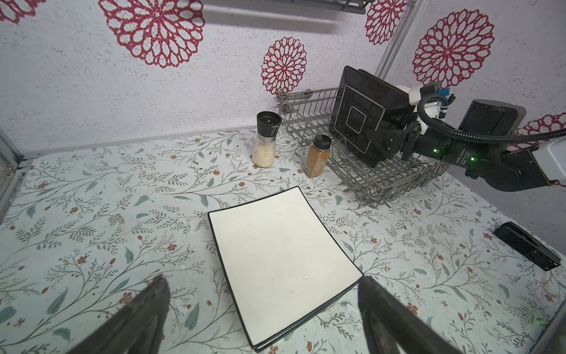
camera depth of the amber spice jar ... 0.493 m
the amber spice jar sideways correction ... right 0.138 m
